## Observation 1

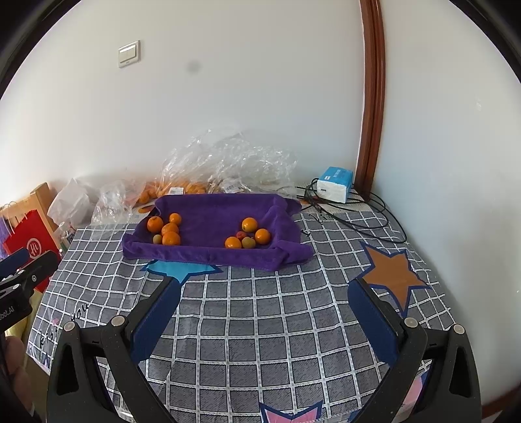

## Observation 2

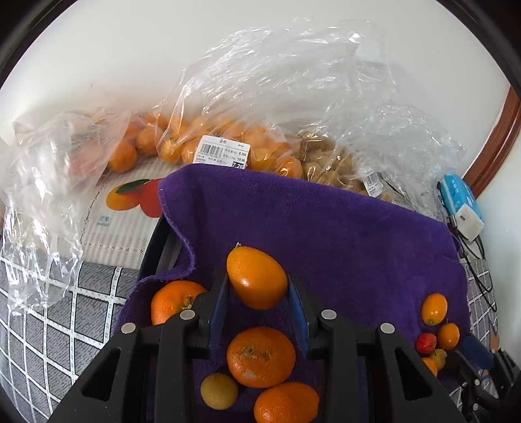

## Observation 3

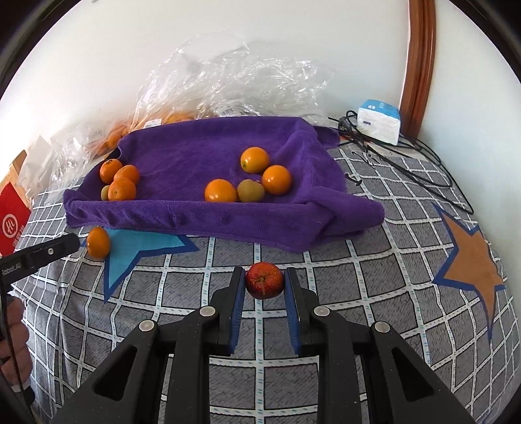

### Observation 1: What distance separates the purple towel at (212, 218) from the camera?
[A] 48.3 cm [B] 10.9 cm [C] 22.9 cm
[A] 48.3 cm

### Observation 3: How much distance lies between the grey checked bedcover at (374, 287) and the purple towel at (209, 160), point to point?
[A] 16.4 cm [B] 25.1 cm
[B] 25.1 cm

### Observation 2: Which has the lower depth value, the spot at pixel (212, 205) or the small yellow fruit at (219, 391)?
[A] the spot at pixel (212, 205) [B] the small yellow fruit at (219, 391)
[B] the small yellow fruit at (219, 391)

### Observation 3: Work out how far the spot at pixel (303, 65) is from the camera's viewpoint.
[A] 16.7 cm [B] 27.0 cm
[B] 27.0 cm

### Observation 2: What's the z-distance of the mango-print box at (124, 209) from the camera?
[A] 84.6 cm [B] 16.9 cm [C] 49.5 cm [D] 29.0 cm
[B] 16.9 cm

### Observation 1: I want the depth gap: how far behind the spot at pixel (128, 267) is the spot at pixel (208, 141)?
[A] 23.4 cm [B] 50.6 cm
[A] 23.4 cm

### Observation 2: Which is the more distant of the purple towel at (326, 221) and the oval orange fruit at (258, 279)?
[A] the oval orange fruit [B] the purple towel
[B] the purple towel

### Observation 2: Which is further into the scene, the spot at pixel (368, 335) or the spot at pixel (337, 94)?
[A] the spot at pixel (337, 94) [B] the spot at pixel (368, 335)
[A] the spot at pixel (337, 94)

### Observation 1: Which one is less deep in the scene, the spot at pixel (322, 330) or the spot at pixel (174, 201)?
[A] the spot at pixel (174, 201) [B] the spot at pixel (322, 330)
[B] the spot at pixel (322, 330)

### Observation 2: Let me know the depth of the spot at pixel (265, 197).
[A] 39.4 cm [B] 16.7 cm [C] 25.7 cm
[B] 16.7 cm

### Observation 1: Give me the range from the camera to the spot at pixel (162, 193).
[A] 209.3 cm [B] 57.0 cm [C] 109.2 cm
[B] 57.0 cm

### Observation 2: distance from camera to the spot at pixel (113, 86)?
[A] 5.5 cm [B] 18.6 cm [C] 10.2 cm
[B] 18.6 cm

